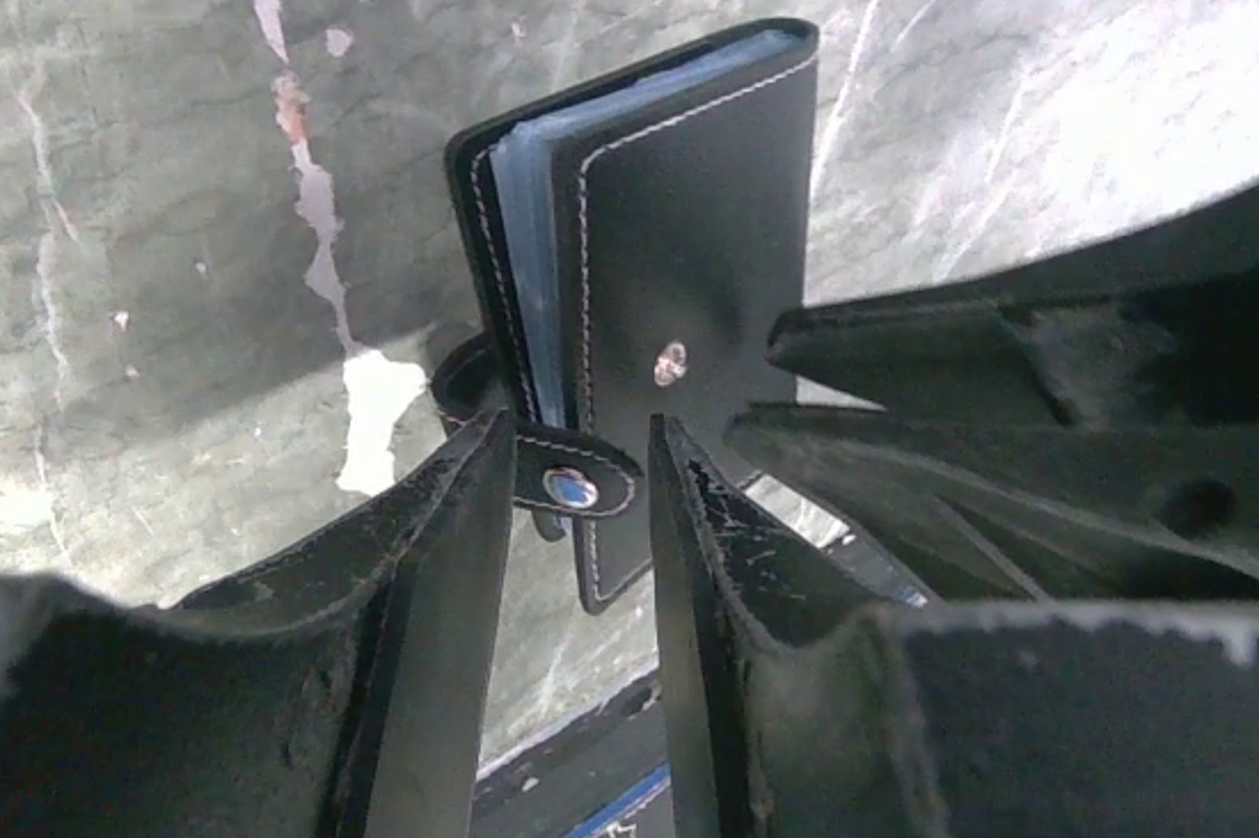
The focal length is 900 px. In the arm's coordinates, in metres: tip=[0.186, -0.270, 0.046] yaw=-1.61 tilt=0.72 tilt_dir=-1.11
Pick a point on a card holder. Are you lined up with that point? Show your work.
Card holder: at (630, 209)
Spot straight below the gripper: (592, 411)
Gap right in the picture ≈ 0.009 m
Gap up in the picture ≈ 0.034 m
Picture right, in the arm's axes = (cos(yaw), sin(yaw)) = (cos(-1.61), sin(-1.61)) = (-0.039, -0.999)
Picture up, in the arm's axes = (-sin(yaw), cos(yaw)) = (0.999, -0.039)
Move = gap right * picture right + gap up * picture up = 0.009 * (-0.039, -0.999) + 0.034 * (0.999, -0.039) = (0.034, -0.010) m
Goal = tip + move = (0.186, -0.270) + (0.034, -0.010) = (0.220, -0.280) m
Length of the move = sqrt(0.034^2 + (-0.010)^2) = 0.035 m
Lined up (within 0.02 m)? 0.035 >= 0.02, so no
